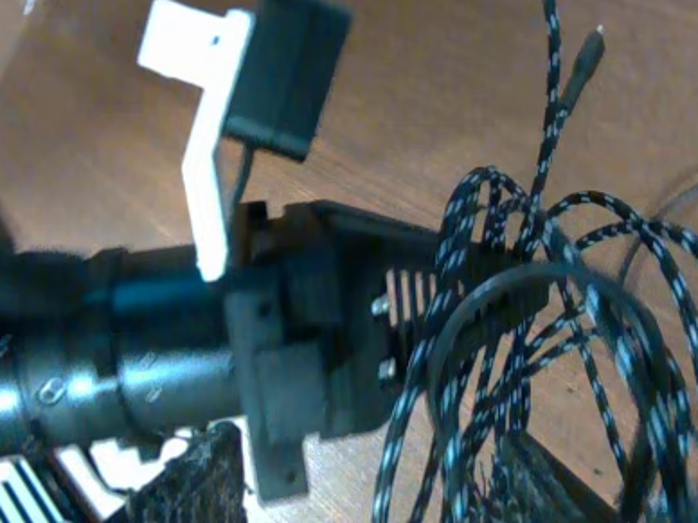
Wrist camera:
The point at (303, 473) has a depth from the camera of 6 inches.
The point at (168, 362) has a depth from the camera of 6 inches.
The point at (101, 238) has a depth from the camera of 21 inches.
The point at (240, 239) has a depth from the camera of 6 inches.
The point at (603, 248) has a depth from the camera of 12 inches.
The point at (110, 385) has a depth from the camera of 6 inches.
